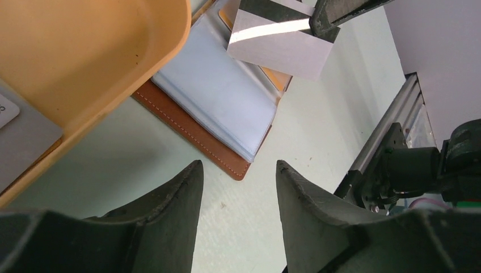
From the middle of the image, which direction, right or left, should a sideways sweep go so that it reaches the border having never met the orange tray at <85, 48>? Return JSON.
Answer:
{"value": "right"}
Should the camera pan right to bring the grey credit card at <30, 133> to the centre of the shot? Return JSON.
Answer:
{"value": "no"}
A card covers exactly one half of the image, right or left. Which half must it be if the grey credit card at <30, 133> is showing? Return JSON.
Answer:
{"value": "right"}
